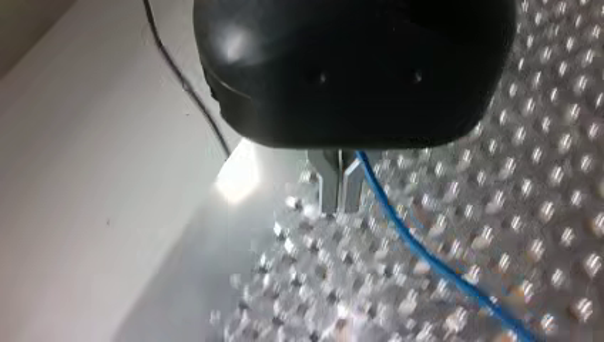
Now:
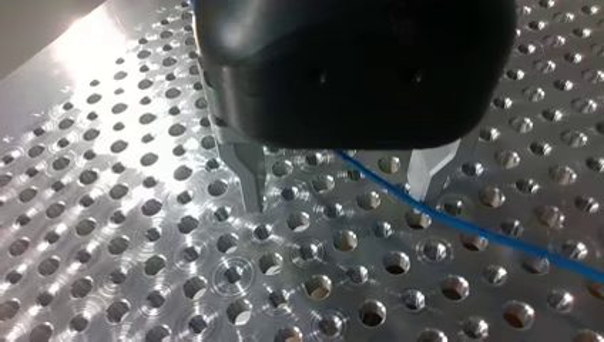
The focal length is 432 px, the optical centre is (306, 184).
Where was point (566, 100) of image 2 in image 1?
out of view
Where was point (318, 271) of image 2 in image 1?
out of view
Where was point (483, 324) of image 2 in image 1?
out of view
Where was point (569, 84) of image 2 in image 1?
out of view
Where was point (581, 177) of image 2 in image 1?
out of view
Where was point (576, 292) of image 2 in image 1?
out of view
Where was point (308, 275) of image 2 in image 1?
out of view
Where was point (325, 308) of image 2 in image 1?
out of view
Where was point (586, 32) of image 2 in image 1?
out of view
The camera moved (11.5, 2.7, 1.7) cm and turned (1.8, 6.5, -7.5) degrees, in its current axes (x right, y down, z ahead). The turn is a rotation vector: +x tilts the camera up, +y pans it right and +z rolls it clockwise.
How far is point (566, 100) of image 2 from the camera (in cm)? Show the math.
Same point in image 1: out of view, so can't triangulate
Depth by eye ≈ 18.4 cm
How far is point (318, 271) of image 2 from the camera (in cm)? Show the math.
Same point in image 1: out of view, so can't triangulate
Depth by eye ≈ 15.4 cm
